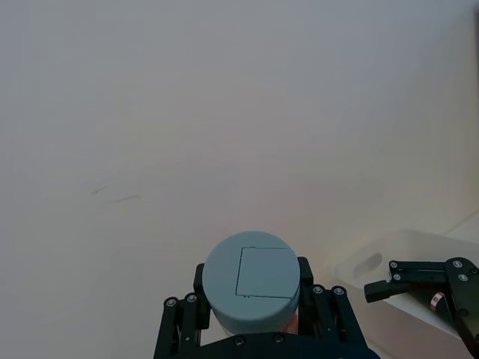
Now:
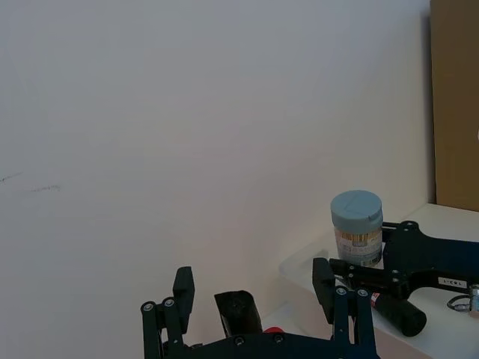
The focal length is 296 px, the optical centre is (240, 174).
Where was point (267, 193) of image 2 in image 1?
[320, 197]
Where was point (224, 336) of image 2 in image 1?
hidden
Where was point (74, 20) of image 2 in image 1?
[148, 50]
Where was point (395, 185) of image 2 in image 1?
[450, 187]
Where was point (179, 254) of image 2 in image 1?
hidden
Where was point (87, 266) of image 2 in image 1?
[162, 267]
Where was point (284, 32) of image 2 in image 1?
[331, 42]
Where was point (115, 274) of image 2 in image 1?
[185, 274]
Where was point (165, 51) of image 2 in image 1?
[223, 71]
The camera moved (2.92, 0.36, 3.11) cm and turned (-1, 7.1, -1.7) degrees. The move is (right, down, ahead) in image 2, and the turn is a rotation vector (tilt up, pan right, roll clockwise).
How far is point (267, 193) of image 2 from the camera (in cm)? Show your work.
Same point in image 1: (320, 197)
Lens distortion: small
With the camera's turn undone = (320, 197) rotated by (1, -7.1, 1.7) degrees = (281, 193)
Parallax in x = 281 − 267 = 14 px
Pixels from centre = 281 − 240 = 41 px
Depth = (focal length × move right − pixels from centre × move ahead) ÷ parallax = (296 × 2.92 − 41 × 3.11) ÷ 14 = (864.32 − 127.51) ÷ 14 = 736.81 ÷ 14 = 52.6 cm
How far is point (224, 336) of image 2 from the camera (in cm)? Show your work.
Same point in image 1: hidden, so can't triangulate
Depth by eye ≈ 51.1 cm
